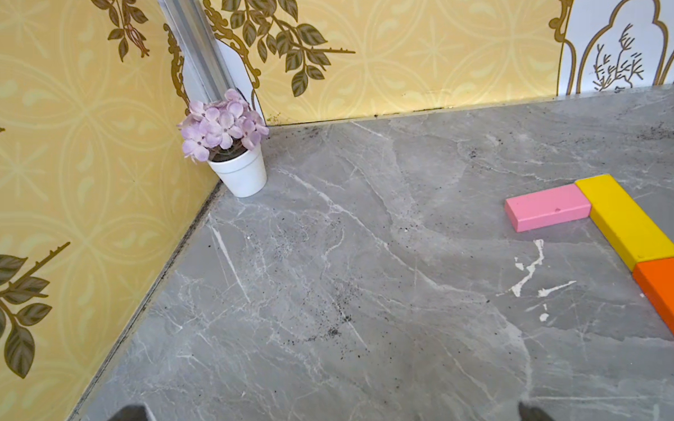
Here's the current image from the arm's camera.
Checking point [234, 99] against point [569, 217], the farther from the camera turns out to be point [234, 99].
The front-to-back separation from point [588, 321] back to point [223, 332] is 6.7 cm.
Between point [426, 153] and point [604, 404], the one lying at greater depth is point [426, 153].
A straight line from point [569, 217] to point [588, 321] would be 9.3 cm long.
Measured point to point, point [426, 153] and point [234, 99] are 23.7 cm apart.
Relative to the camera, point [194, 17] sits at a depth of 52.2 cm.
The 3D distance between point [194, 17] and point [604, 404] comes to 58.8 cm.
